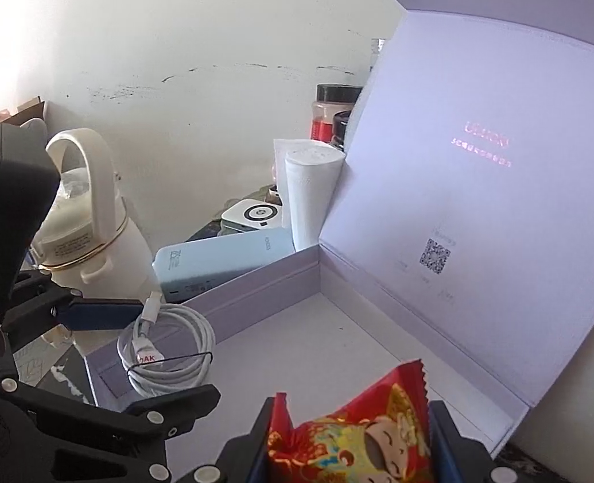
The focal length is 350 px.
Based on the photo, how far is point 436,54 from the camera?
21.9 cm

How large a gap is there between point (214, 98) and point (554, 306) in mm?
542

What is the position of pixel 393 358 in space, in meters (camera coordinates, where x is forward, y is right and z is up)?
(0.268, 0.078, -0.094)

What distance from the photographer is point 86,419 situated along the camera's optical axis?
9.9 cm

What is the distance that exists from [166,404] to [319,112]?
0.358 meters

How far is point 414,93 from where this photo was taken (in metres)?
0.235

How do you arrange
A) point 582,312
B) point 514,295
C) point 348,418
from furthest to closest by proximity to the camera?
point 514,295 > point 582,312 > point 348,418

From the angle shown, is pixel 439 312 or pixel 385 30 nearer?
pixel 439 312

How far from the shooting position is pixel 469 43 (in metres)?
0.198

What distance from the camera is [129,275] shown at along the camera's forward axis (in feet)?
0.777

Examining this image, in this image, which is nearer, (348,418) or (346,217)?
(348,418)

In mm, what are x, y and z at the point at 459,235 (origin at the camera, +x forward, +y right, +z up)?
(208, 102, 7)

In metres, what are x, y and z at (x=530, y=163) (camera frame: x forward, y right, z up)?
(0.170, 0.131, 0.052)

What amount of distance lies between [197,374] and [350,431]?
10.1 cm

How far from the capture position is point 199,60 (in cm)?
51.5

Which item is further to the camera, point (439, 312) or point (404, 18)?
point (404, 18)

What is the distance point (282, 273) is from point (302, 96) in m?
0.279

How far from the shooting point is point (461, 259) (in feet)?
0.677

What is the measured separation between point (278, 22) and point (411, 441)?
50.2 centimetres

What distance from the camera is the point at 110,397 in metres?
0.227

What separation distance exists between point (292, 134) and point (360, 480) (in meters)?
0.477

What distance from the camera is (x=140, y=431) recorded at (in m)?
0.109

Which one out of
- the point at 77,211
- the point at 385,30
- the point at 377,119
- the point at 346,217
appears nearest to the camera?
the point at 77,211
